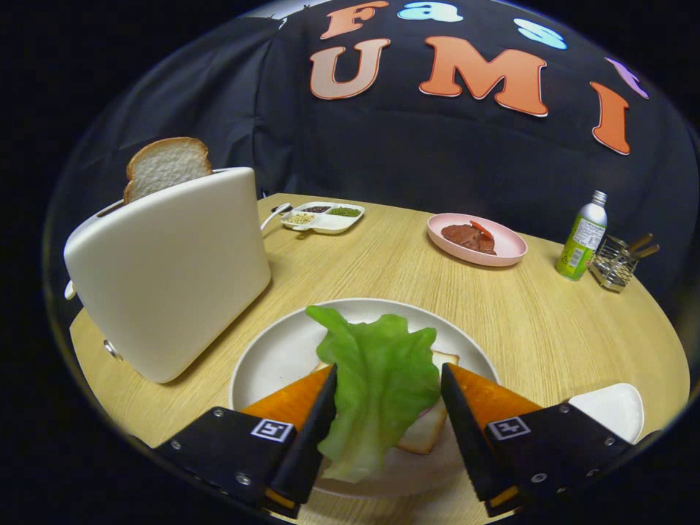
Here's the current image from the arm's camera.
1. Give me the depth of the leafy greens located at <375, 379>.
0.132 m
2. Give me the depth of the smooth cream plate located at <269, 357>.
0.177 m
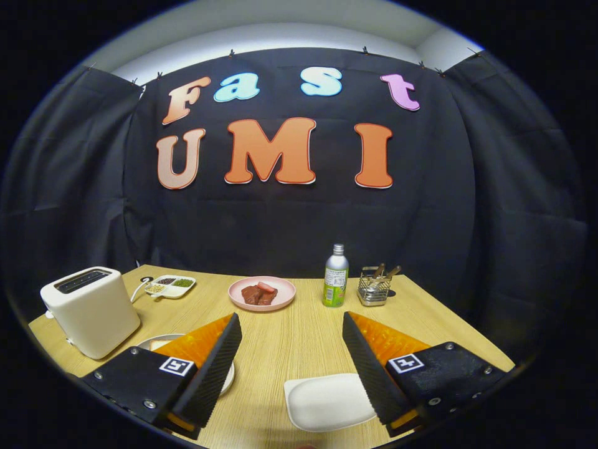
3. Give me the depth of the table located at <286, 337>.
0.385 m
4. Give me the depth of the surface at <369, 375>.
0.071 m
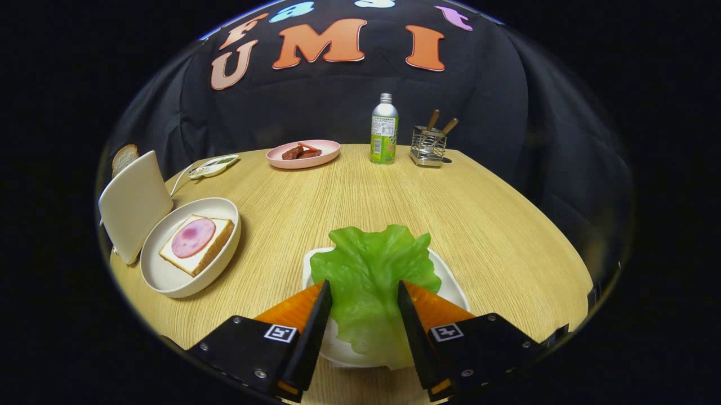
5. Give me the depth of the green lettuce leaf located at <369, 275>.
0.146 m
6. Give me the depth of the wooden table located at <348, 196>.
0.307 m
